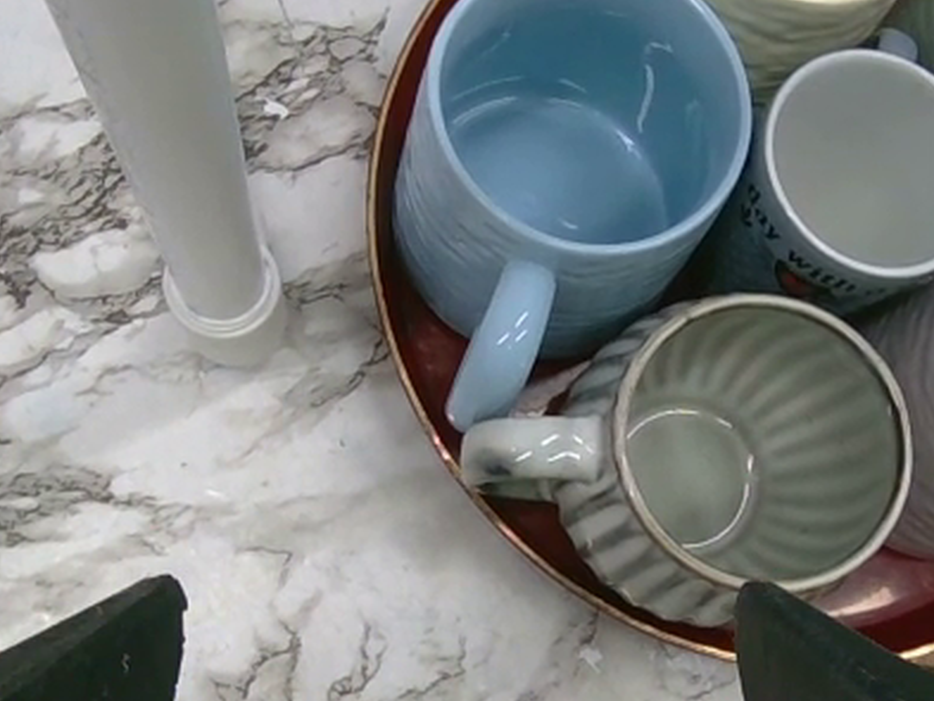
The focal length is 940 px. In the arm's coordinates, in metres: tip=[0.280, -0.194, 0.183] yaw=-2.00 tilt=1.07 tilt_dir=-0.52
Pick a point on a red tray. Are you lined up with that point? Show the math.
Red tray: at (911, 604)
Going straight down, the gripper lands at: (397, 632)
Error right in the picture: about 0.184 m
Error up in the picture: about 0.011 m
Picture right, in the arm's axes = (cos(yaw), sin(yaw)) = (cos(-2.00), sin(-2.00)) = (-0.416, -0.909)
Picture up, in the arm's axes = (-sin(yaw), cos(yaw)) = (0.909, -0.416)
Move = error right * picture right + error up * picture up = 0.184 * (-0.416, -0.909) + 0.011 * (0.909, -0.416) = (-0.067, -0.172) m
Target = tip + move = (0.280, -0.194) + (-0.067, -0.172) = (0.213, -0.366) m
Distance to move = sqrt((-0.067)^2 + (-0.172)^2) = 0.185 m
Lined up (within 0.02 m)? 0.185 >= 0.02, so no
